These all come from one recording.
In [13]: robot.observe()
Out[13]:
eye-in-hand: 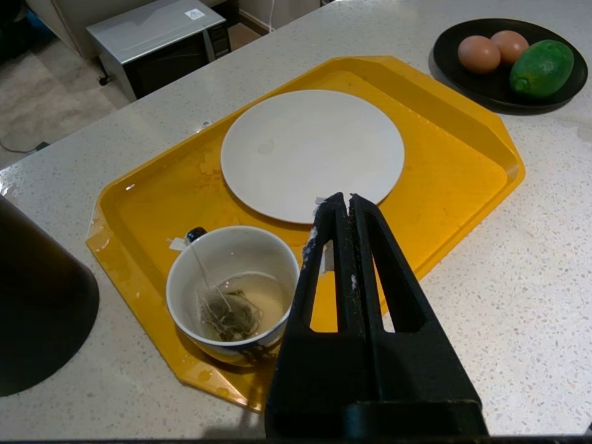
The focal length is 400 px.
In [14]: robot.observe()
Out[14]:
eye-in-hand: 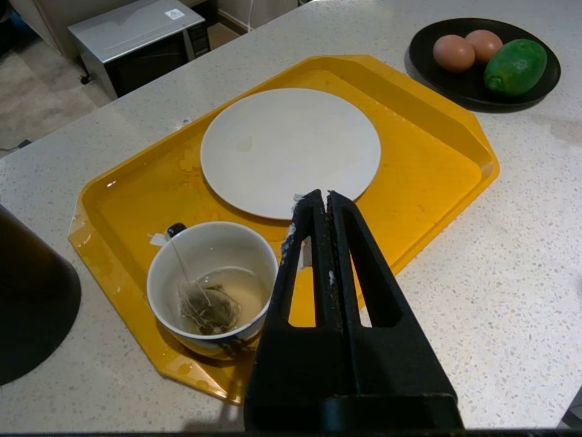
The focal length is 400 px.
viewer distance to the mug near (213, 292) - 325 mm
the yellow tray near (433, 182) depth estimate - 446 mm
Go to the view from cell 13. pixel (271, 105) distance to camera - 497 mm
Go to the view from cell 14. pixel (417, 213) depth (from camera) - 421 mm
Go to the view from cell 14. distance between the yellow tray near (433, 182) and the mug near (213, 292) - 276 mm
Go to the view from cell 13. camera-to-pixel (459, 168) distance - 454 mm
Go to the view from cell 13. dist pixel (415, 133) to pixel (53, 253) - 403 mm
